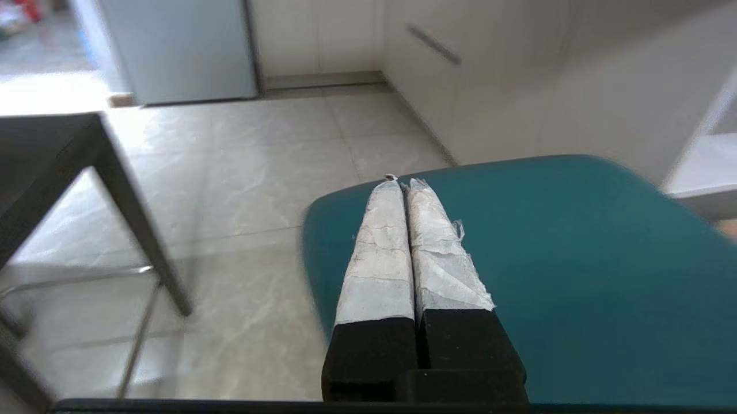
<question>How far is point (238,201) from where the picture was taken?</question>
<answer>1.36 m</answer>
<question>Could you figure out which of point (23,305) and point (147,111) is farther away?</question>
<answer>point (147,111)</answer>
<question>Need depth of point (54,73) from the camera.</question>
<answer>2.22 m</answer>
<question>Estimate, in the real 3D scene, the distance from point (238,201) to point (147,111).</question>
<answer>1.00 m</answer>
<question>closer one? point (481,155) / point (709,240)</question>
<answer>point (709,240)</answer>
<question>What distance is point (502,63) from the camera at?</question>
<answer>1.06 m</answer>
